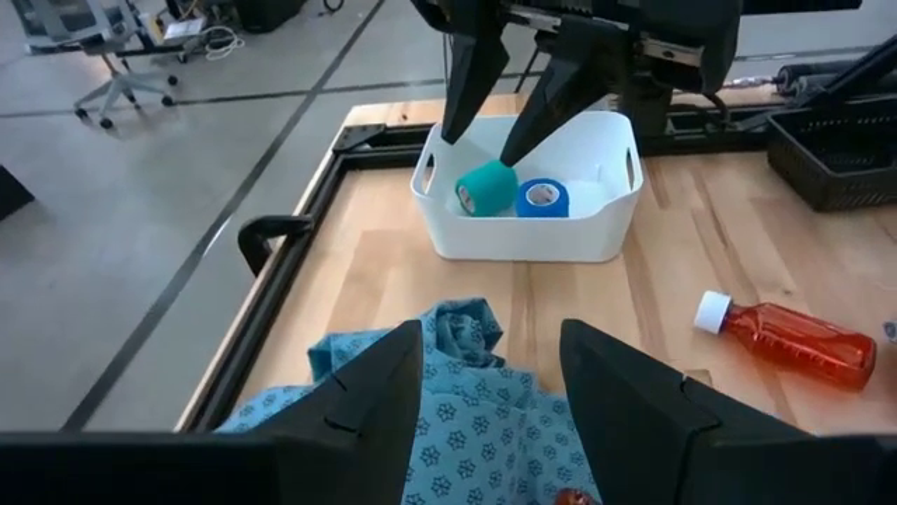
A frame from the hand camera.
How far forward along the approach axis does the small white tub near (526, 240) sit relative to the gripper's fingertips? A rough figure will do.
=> 29 cm.
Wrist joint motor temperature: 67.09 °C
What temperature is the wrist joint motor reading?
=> The wrist joint motor is reading 67.09 °C.
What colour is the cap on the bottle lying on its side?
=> White
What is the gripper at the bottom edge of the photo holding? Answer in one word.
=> Nothing
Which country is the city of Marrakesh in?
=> Morocco
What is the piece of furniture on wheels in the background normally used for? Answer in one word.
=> Sitting
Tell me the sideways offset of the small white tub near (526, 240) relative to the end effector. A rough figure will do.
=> 5 cm to the right.
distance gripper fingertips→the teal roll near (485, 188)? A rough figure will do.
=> 34 cm.
